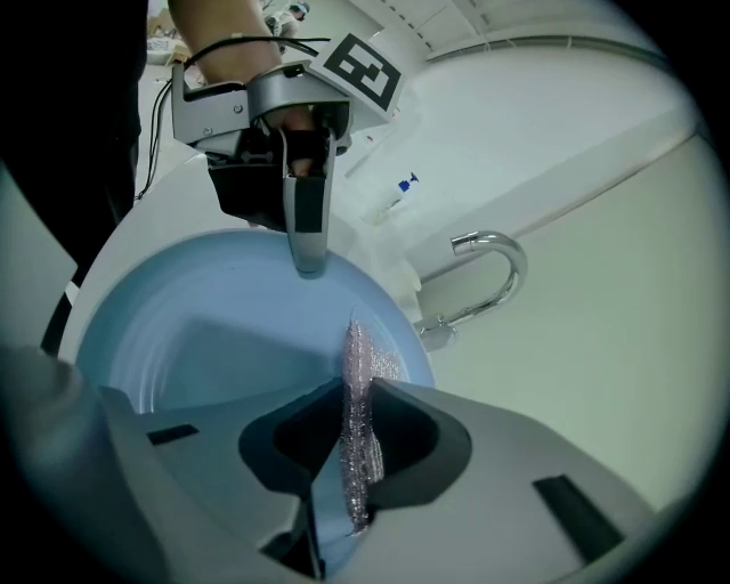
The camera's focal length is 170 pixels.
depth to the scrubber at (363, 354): 11.0 cm
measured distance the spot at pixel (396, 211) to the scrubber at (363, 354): 58.4 cm
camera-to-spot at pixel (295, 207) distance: 10.3 cm
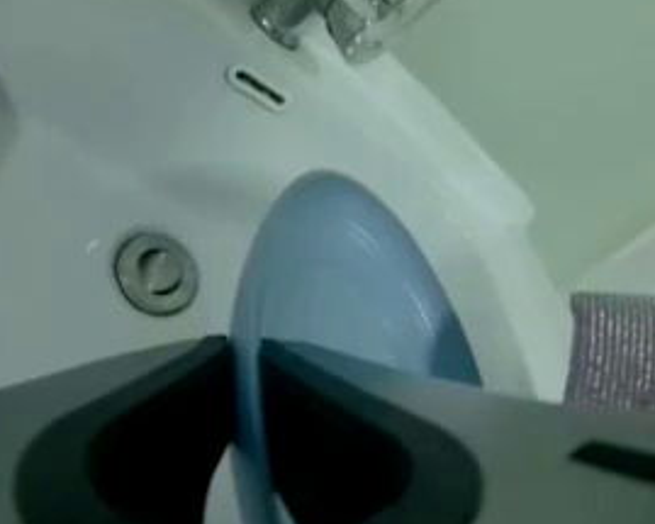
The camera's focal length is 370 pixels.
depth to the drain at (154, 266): 24.9 cm
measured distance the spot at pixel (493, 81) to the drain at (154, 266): 56.3 cm
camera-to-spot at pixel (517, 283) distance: 44.4 cm
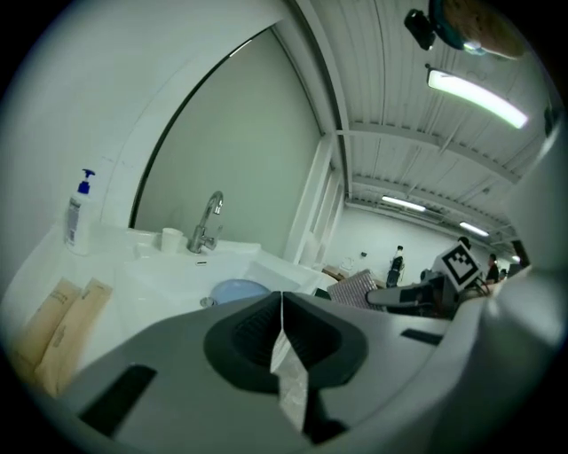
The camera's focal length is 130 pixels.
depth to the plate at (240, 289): 55.8 cm
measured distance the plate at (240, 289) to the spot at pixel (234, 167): 69.3 cm
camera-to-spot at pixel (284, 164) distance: 120.4 cm
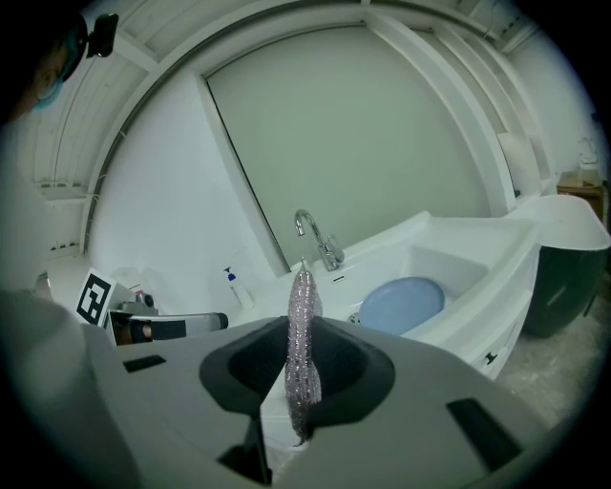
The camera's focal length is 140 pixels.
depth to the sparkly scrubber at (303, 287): 10.6 cm
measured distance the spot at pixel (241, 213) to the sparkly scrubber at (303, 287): 60.2 cm
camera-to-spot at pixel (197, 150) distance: 58.3 cm
